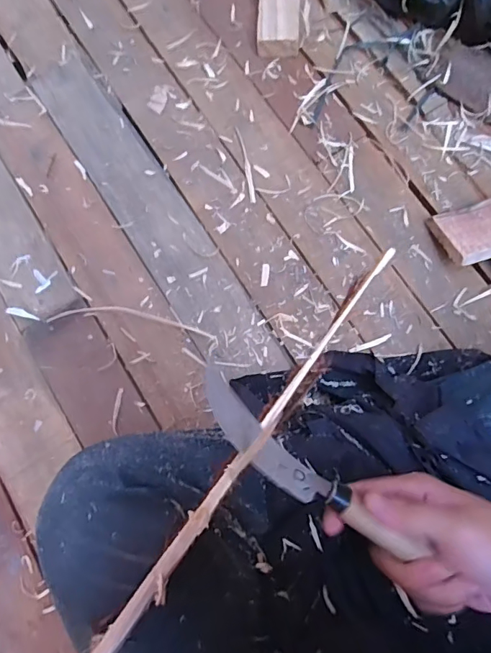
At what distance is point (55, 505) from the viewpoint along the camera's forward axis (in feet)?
1.079

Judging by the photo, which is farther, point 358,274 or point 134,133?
point 134,133

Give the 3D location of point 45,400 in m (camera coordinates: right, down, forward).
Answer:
(-0.254, 0.095, 0.600)

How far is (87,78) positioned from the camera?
0.716 m

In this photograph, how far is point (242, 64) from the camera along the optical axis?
0.701 metres

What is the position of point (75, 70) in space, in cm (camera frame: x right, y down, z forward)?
(-25.8, -38.9, 72.2)

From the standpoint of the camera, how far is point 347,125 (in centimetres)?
66.8

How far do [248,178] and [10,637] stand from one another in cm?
63.5

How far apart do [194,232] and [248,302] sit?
122 millimetres

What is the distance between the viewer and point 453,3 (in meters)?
0.631

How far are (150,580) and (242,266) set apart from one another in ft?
1.415

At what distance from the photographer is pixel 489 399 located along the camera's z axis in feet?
1.386

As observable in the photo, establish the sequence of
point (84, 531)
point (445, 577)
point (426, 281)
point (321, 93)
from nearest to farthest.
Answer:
1. point (445, 577)
2. point (84, 531)
3. point (426, 281)
4. point (321, 93)

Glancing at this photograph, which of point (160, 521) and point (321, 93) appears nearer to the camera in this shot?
point (160, 521)

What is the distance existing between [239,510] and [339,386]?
226 mm

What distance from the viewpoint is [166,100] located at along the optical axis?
695 mm

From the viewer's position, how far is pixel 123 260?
645 millimetres

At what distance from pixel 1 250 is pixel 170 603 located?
528mm

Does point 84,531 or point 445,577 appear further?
point 84,531

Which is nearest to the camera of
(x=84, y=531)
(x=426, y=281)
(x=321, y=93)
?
(x=84, y=531)

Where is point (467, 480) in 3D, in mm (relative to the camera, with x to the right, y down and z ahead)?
(177, 123, 378)

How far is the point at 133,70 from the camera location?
0.714 m

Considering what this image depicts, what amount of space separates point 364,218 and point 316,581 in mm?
455
